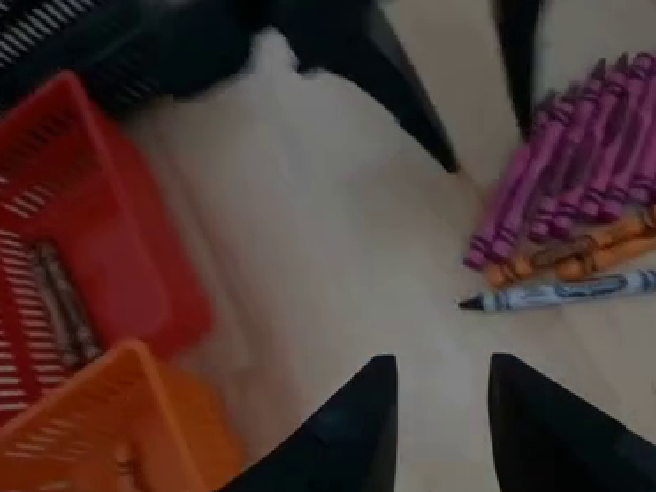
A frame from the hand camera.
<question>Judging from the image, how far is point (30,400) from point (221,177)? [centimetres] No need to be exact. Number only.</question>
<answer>15</answer>
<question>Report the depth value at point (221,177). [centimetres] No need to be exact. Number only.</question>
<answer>33</answer>
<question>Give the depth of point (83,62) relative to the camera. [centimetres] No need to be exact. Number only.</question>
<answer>31</answer>
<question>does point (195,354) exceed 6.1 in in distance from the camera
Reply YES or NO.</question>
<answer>YES</answer>
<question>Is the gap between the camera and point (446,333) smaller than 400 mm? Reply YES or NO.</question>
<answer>YES</answer>
